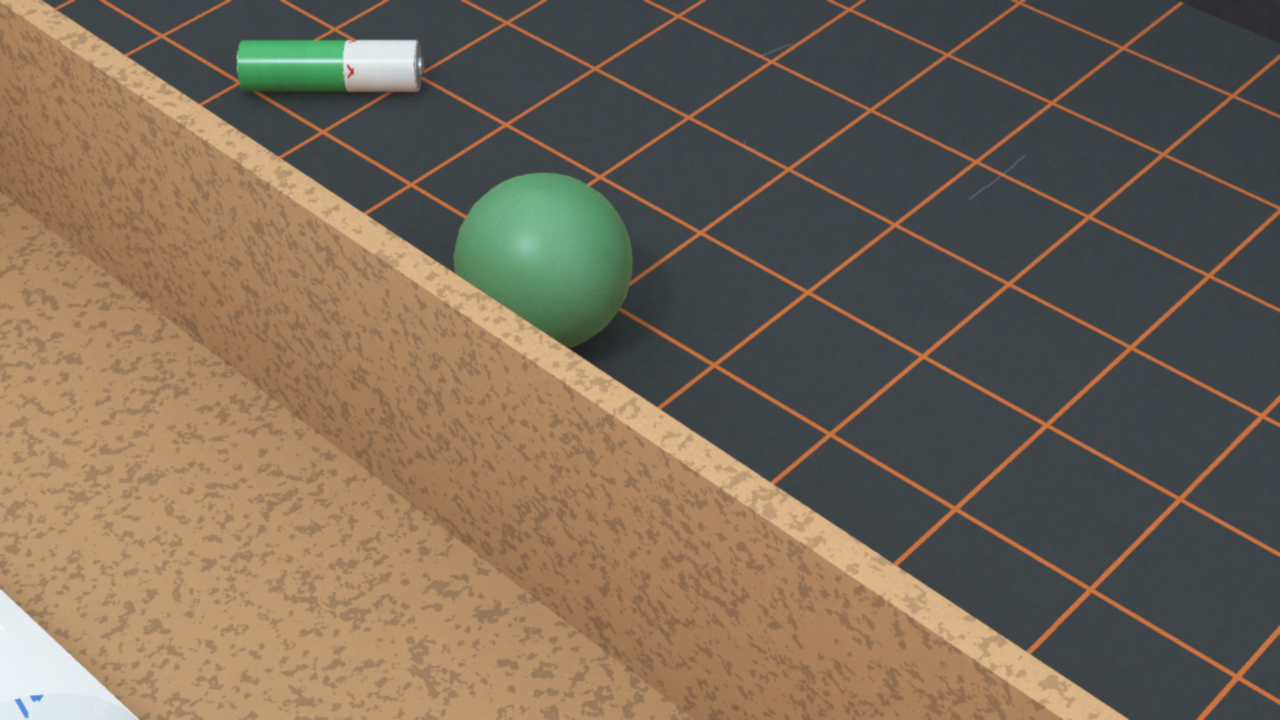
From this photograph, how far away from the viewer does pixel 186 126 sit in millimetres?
451

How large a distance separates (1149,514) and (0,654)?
251 mm

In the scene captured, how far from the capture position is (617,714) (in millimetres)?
422

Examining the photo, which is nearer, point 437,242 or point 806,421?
point 806,421

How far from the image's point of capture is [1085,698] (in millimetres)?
333

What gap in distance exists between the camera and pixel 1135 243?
53.3 cm

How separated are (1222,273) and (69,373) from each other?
28.6 cm

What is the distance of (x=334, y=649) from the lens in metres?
0.435

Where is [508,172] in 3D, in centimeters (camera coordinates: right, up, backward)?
(-3.5, 5.0, -56.0)

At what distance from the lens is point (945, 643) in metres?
0.343

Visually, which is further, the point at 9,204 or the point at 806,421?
the point at 9,204

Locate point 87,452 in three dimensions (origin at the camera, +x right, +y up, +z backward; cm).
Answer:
(-12.7, -2.1, -48.0)

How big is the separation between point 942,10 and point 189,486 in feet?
0.895

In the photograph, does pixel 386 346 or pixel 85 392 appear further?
pixel 85 392

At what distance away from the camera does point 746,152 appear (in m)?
0.564

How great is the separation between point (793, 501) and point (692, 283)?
0.166 metres

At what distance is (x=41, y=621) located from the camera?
442 millimetres
